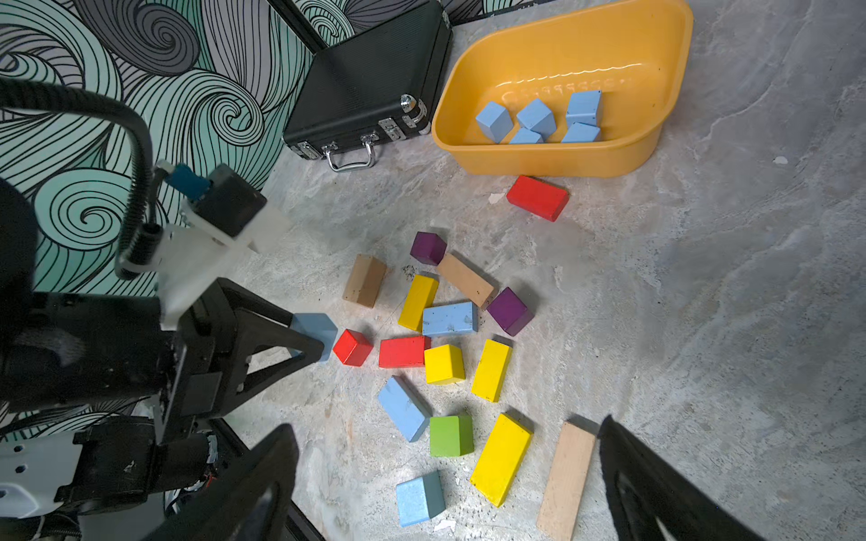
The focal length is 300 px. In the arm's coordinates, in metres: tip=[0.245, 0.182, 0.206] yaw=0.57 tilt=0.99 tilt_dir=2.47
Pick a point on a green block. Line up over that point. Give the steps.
Green block: pixel (449, 429)
Spot straight below the gripper: (547, 431)
Offset right in the image ~ -0.079 m
Offset up in the image ~ 0.001 m
Image right, in the arm's axes = (cos(yaw), sin(yaw)) = (cos(0.57), sin(0.57)) = (0.842, 0.540)
Image up, in the arm's axes = (-sin(yaw), cos(yaw)) = (-0.540, 0.842)
Move = offset right * image right + offset up * image up = -0.079 * (0.842, 0.540) + 0.001 * (-0.540, 0.842) = (-0.067, -0.042) m
Goal = tip + move = (0.245, 0.182) + (-0.067, -0.042) = (0.178, 0.140) m
Distance to move = sqrt((-0.067)**2 + (-0.042)**2) = 0.079 m
Lined up before the move (within 0.02 m)? 0.079 >= 0.02, so no
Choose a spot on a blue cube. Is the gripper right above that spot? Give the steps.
Blue cube: pixel (419, 492)
Spot straight below the gripper: (547, 431)
Offset right in the image ~ -0.109 m
Offset up in the image ~ -0.046 m
Image right, in the arm's axes = (cos(yaw), sin(yaw)) = (cos(0.57), sin(0.57)) = (0.842, 0.540)
Image up, in the arm's axes = (-sin(yaw), cos(yaw)) = (-0.540, 0.842)
Move = offset right * image right + offset up * image up = -0.109 * (0.842, 0.540) + (-0.046) * (-0.540, 0.842) = (-0.067, -0.098) m
Goal = tip + move = (0.245, 0.182) + (-0.067, -0.098) = (0.178, 0.084) m
Distance to move = sqrt((-0.067)**2 + (-0.098)**2) = 0.119 m
Lined up (within 0.02 m)? 0.119 >= 0.02, so no
